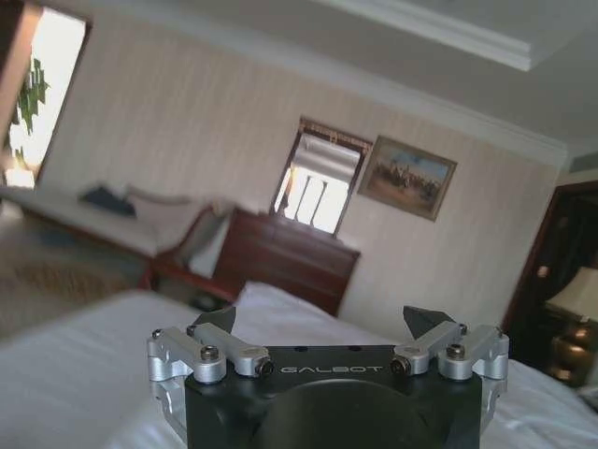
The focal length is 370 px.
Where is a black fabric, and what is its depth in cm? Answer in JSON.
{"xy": [100, 196], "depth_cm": 332.9}
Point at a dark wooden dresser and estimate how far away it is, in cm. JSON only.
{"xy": [273, 250], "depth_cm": 314.2}
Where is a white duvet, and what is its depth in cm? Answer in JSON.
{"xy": [76, 392], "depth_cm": 84.5}
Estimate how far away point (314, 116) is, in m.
3.54
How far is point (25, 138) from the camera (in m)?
3.96
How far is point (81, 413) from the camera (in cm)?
79.0
